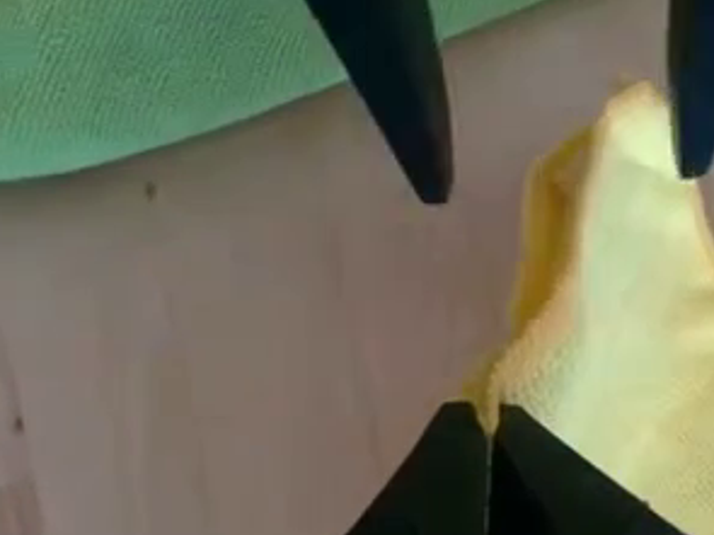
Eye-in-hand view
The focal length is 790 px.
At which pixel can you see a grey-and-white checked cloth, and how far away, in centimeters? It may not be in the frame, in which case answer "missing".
missing
